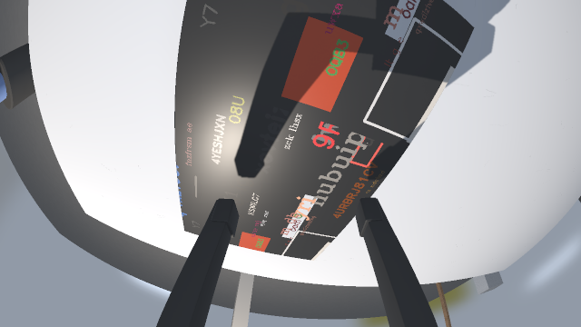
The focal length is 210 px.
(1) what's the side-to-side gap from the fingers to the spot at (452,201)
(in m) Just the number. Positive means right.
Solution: +0.186
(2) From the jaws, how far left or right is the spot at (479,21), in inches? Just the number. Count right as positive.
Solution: +5.1
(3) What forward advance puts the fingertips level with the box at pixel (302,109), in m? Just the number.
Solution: 0.019
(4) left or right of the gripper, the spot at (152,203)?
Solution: left
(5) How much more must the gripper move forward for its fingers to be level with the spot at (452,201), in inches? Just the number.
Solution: 2.1
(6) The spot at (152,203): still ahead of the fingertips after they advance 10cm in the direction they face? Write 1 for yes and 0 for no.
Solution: 0
